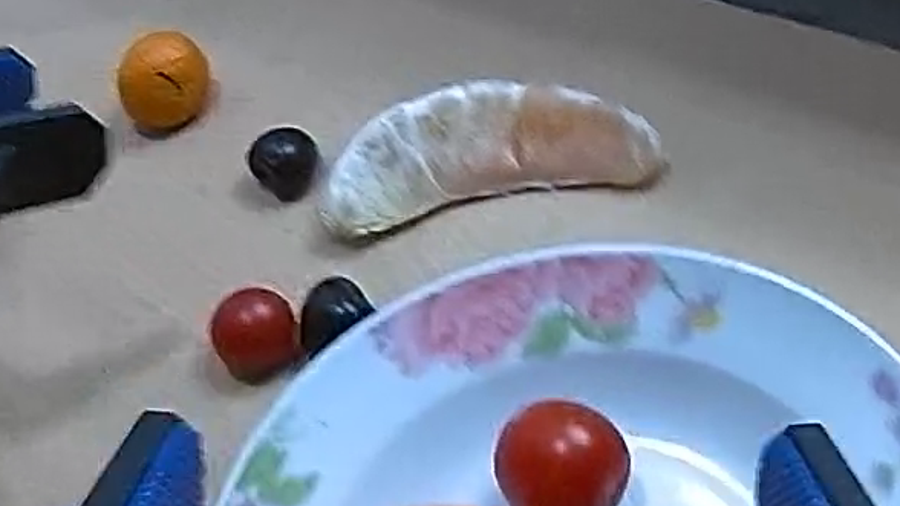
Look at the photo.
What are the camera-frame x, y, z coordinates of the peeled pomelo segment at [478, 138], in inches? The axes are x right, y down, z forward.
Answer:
0.1, -0.7, 12.0
